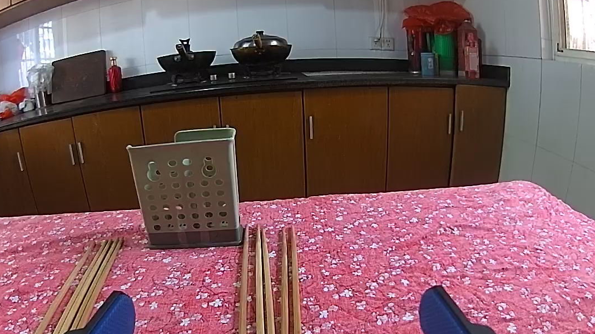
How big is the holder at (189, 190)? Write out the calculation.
Physical size ≈ 16.0 cm
Edge pixels: (180, 131), (190, 247)
Apparent size = sqrt((190 - 180)^2 + (247 - 131)^2) = 116 px
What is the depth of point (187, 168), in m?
0.409
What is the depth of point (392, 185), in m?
1.748
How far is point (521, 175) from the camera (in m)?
1.556
